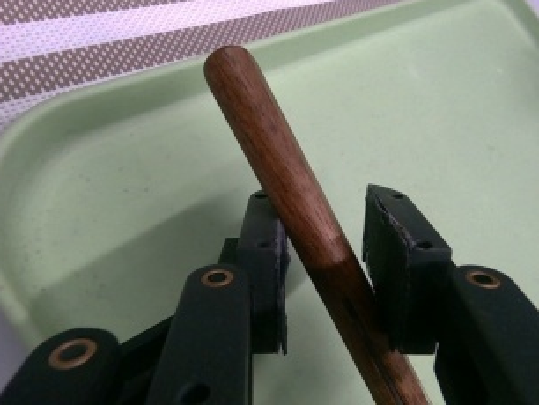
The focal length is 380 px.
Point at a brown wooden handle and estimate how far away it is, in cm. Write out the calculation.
Location: (289, 159)
Edge pixels: (293, 242), (337, 220)
Span in the image = sqrt((337 - 293)^2 + (242 - 220)^2) = 49 px
Physical span ≈ 1.0 cm
Depth = focal length * physical span / span in the image = 380 * 1.0 / 49 = 7.8 cm
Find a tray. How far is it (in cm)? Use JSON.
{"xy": [140, 201], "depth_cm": 10.4}
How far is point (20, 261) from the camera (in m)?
0.09
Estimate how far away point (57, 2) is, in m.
0.12
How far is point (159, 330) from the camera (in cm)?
6.7
